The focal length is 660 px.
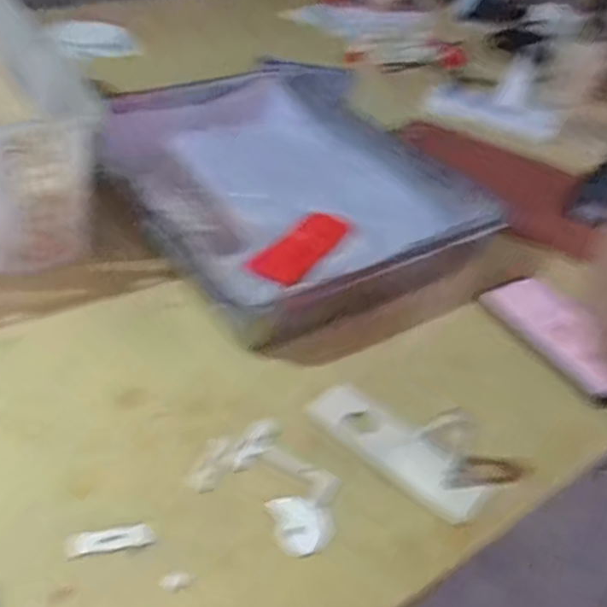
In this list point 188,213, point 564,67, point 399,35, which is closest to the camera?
point 188,213

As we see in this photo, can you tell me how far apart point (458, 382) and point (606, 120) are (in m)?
0.739

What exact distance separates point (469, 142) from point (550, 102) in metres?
0.283

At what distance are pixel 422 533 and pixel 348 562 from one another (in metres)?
0.059

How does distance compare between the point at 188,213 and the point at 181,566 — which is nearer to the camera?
the point at 181,566

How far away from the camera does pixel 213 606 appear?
0.401 meters

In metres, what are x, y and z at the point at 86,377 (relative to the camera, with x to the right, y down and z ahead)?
(-0.177, 0.061, 0.535)

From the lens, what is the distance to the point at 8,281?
2.055ft

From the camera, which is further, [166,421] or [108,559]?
[166,421]

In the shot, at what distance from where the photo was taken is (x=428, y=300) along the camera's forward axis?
2.332ft

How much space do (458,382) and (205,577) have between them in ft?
0.923

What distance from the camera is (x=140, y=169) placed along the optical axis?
74.5cm

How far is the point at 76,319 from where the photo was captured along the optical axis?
23.22 inches

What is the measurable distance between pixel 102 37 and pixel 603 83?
872 millimetres

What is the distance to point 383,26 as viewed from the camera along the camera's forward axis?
133.5 cm

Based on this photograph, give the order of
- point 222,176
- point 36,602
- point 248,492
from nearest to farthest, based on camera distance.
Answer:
point 36,602 < point 248,492 < point 222,176

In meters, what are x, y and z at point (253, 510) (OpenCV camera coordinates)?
(-0.035, 0.144, 0.455)

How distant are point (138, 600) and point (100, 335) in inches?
9.77

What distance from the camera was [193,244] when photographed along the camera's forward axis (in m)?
0.647

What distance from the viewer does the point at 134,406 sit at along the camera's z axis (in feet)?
1.701

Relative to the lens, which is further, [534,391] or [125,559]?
[534,391]

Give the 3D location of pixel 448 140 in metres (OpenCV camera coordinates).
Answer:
(0.221, -0.248, 0.999)

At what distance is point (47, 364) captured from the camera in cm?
54.0
